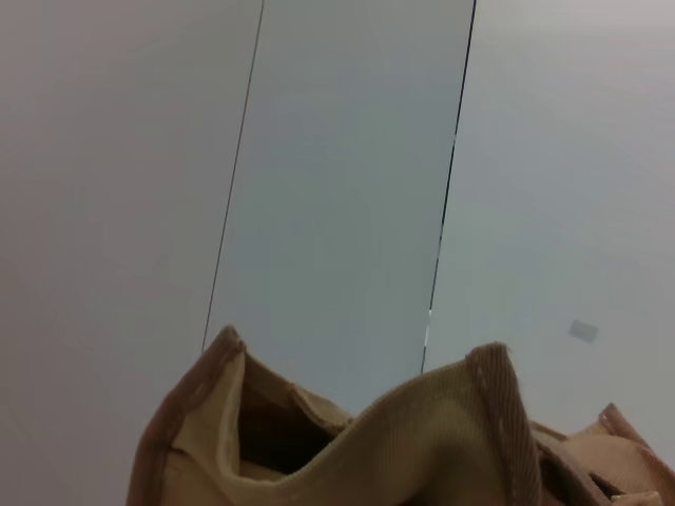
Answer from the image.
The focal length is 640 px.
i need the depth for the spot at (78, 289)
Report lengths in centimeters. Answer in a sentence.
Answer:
The depth of the spot at (78, 289) is 47.6 centimeters.
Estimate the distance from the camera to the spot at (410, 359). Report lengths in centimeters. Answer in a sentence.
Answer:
The spot at (410, 359) is at a depth of 87.4 centimeters.
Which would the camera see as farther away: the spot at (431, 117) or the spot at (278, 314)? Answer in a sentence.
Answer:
Of the two, the spot at (431, 117) and the spot at (278, 314), the farther is the spot at (431, 117).
